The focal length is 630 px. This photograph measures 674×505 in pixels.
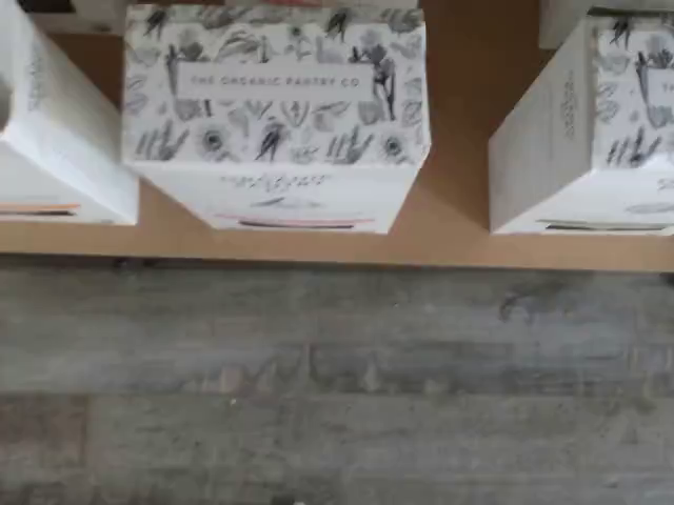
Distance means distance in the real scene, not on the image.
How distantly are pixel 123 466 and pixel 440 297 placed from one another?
27.2 centimetres

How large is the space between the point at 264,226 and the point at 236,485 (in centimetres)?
20.7

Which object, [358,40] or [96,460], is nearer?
[358,40]

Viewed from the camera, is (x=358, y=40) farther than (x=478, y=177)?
No

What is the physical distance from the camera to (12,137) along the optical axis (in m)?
0.260

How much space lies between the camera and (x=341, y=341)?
49.2 centimetres

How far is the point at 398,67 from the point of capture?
24.8 cm

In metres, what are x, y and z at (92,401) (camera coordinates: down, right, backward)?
(0.104, -0.192, -0.483)

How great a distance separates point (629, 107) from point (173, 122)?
178 mm

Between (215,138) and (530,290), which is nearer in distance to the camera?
(215,138)

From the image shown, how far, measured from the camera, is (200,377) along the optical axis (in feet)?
1.597

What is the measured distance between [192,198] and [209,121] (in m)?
0.076

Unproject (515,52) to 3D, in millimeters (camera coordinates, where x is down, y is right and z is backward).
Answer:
(-148, 118, -446)

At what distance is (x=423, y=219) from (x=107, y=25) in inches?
9.89

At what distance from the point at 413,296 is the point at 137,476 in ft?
0.814

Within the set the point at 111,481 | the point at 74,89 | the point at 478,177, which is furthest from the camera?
the point at 111,481

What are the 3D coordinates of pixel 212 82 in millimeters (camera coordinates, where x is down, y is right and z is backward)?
(-71, -53, -250)

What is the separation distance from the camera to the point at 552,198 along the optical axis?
0.305 metres

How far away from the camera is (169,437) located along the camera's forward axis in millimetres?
481

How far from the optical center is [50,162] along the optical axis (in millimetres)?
296

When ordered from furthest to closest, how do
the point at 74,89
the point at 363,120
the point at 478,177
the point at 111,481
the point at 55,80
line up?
the point at 111,481 → the point at 478,177 → the point at 74,89 → the point at 55,80 → the point at 363,120

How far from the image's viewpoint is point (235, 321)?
493mm

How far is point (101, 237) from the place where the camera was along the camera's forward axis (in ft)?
1.409
